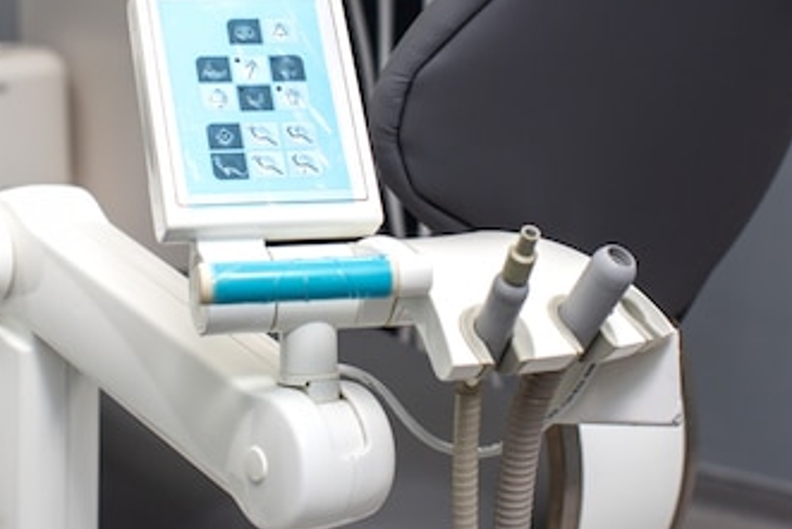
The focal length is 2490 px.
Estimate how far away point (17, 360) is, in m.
1.756
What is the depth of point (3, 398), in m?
1.772
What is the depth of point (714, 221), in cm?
184.7
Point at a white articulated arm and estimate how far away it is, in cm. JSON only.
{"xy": [175, 360], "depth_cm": 161.8}
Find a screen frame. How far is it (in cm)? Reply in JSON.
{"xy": [173, 149], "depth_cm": 151.1}
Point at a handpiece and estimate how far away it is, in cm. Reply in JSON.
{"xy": [508, 293], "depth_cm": 147.7}
